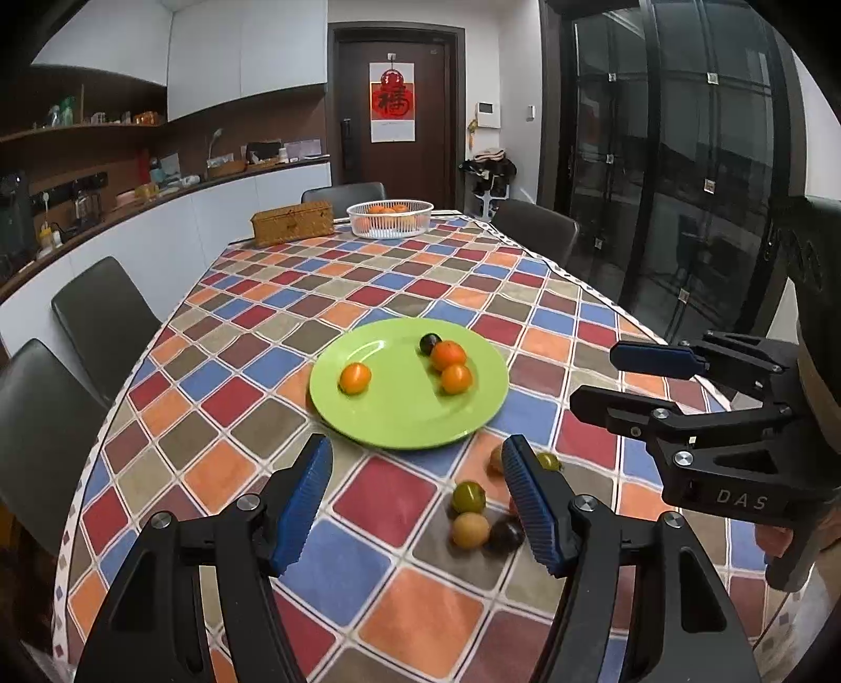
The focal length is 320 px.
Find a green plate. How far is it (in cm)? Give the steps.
Location: (404, 409)
Endpoints: (309, 383), (508, 383)
Apparent span = 508 - 309 = 199 px
Actual span: about 21.5 cm
Depth = focal length * actual span / apparent span = 320 * 21.5 / 199 = 34.6 cm
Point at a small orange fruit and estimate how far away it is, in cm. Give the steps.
Location: (355, 378)
Endpoints: (347, 393), (362, 363)
Apparent span = sqrt((362 - 347)^2 + (393 - 363)^2) = 34 px
Actual span: about 3.6 cm
Depth = focal length * actual span / apparent span = 320 * 3.6 / 34 = 33.9 cm
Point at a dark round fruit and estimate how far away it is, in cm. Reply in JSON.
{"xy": [506, 537], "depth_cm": 20.1}
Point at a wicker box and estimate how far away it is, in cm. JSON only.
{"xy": [287, 224], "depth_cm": 86.0}
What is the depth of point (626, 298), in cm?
137.3
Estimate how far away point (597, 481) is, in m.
0.251
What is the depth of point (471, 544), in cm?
20.3
